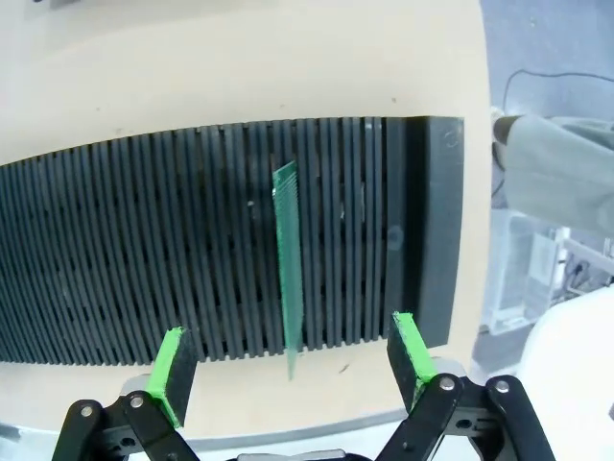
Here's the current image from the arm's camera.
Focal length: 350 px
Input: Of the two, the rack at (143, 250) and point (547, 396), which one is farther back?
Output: Point (547, 396).
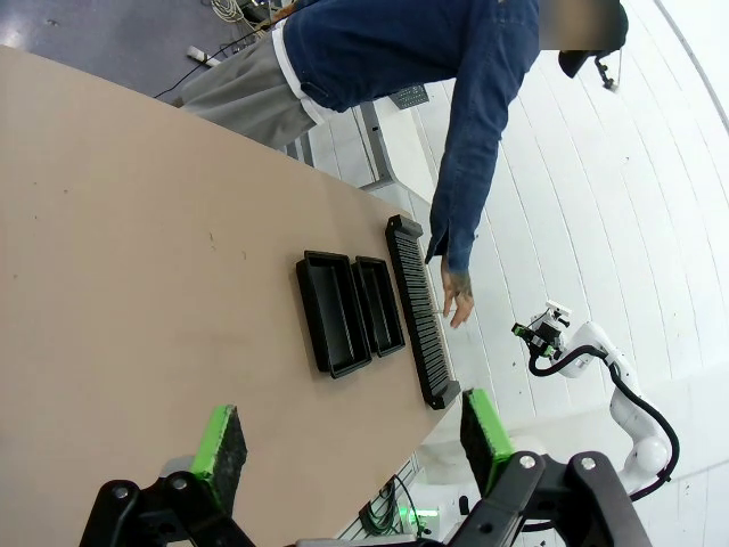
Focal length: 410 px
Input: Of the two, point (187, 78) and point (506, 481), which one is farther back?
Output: Point (187, 78).
